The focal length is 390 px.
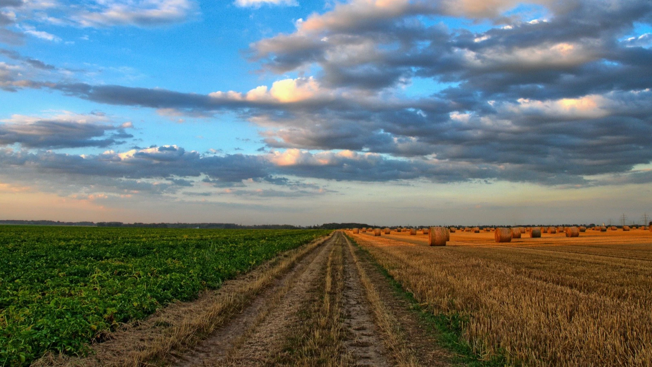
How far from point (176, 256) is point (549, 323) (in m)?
19.4

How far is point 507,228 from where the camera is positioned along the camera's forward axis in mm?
46344

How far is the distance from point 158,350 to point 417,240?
45.3m

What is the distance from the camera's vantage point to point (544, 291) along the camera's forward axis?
37.2 feet

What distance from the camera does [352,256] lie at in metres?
27.1

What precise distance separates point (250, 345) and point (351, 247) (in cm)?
3121

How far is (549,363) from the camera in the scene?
19.9 ft

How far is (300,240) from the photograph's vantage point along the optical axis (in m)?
44.6

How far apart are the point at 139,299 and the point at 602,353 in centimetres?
981

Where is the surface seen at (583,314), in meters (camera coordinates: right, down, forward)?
(5.54, 2.82, 8.49)

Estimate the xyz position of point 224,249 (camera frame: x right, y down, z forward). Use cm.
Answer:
(-718, 470, 2798)

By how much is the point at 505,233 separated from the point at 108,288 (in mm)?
43185

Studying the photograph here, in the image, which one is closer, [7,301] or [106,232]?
[7,301]

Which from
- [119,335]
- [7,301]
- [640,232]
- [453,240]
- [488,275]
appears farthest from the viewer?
[640,232]

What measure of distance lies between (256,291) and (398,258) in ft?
38.2

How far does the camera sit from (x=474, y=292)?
36.8 ft

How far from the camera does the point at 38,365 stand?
20.0 ft

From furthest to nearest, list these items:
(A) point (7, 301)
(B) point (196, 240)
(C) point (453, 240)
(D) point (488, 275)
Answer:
(C) point (453, 240) > (B) point (196, 240) > (D) point (488, 275) > (A) point (7, 301)

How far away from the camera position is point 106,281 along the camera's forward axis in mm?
12195

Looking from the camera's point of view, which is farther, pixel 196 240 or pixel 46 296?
pixel 196 240

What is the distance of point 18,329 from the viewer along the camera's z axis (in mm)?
7180

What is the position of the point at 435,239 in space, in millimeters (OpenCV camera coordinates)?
(10558, 5407, 38062)

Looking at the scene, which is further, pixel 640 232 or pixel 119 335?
pixel 640 232
